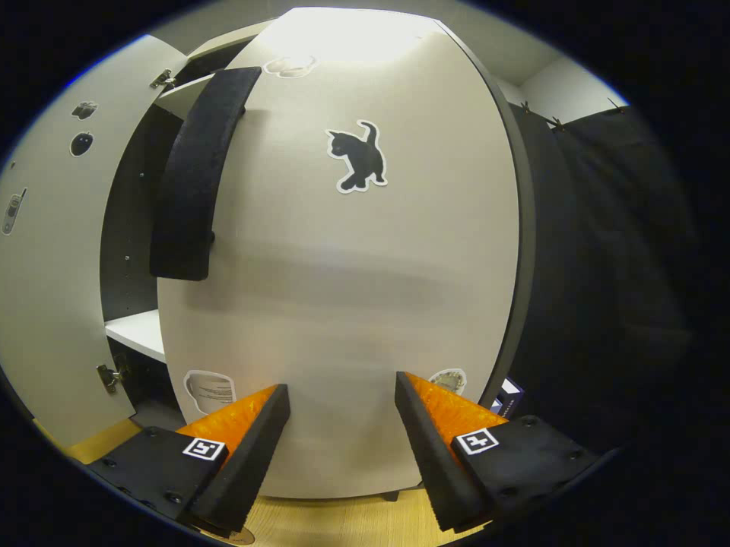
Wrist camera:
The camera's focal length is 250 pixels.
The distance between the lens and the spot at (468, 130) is 15 centimeters.
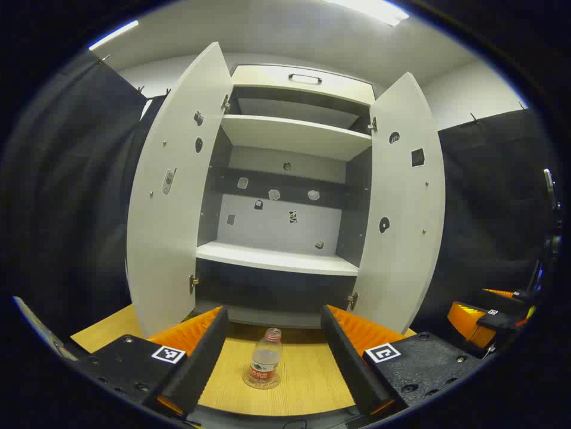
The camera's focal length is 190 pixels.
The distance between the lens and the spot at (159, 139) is 22 centimeters.
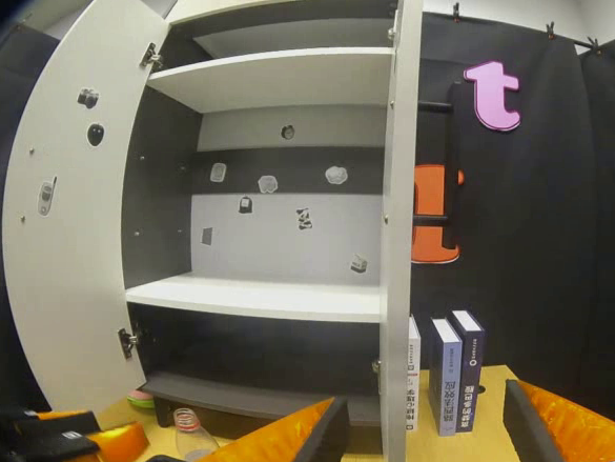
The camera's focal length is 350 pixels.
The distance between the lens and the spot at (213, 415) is 62 centimeters.
